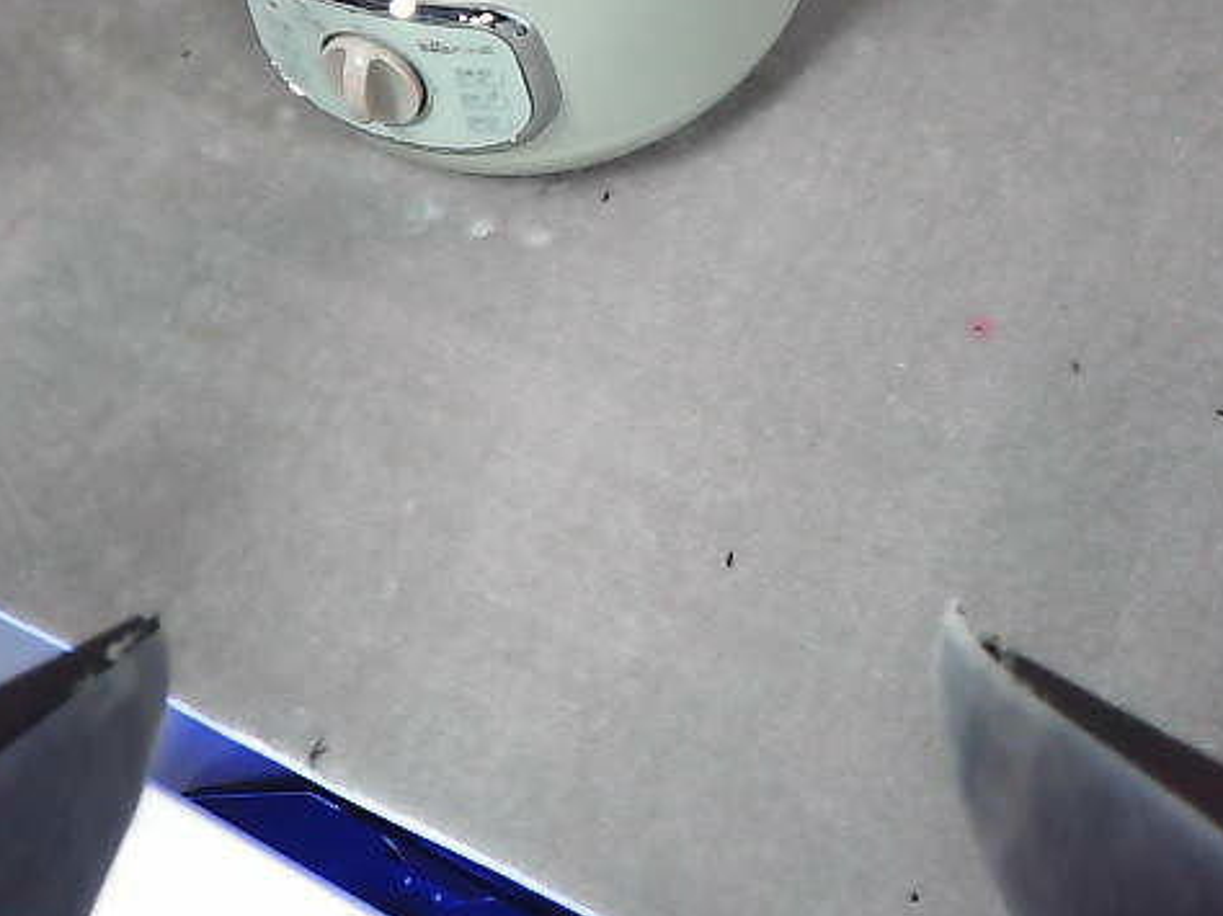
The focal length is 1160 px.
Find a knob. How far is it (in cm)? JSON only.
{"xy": [383, 91], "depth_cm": 41.4}
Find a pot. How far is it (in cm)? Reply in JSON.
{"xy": [548, 45], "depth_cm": 39.8}
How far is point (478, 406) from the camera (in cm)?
45.6
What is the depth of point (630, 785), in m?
0.394
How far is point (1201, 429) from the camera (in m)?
0.421
